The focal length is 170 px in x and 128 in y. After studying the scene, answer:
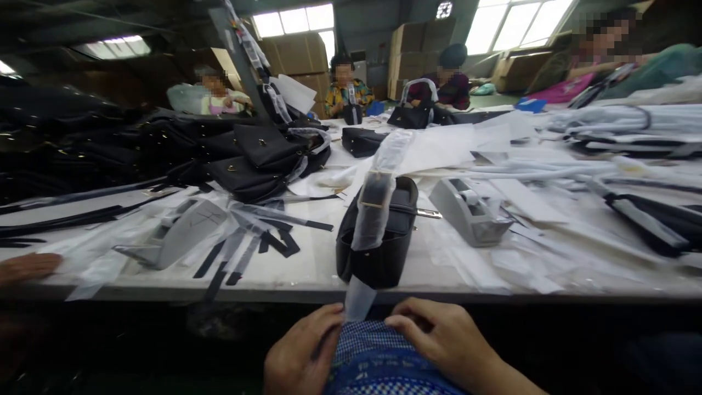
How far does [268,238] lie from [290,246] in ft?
0.23

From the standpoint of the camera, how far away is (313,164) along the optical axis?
65.4 centimetres

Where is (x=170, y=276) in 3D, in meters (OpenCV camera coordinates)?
(-0.392, 0.231, 0.377)

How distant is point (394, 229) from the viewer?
27.1cm

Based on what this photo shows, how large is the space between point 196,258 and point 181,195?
38.3 cm

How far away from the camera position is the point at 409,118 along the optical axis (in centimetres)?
105.6

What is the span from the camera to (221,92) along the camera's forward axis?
1363 millimetres

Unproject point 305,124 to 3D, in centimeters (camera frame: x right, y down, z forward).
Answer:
(-25.2, -59.7, 104.6)

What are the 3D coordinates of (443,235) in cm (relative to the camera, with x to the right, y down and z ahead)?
(22.6, 11.8, 39.9)

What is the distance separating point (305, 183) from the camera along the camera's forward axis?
0.61 metres

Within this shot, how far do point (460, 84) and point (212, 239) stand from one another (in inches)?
77.74

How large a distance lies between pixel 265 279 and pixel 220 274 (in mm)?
105

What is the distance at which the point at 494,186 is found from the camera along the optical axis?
1.728ft

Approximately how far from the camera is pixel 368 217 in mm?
186

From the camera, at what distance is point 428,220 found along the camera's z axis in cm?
44.4

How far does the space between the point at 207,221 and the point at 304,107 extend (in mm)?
697

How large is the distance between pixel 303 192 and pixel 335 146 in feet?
1.40

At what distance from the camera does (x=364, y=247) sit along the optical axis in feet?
0.68
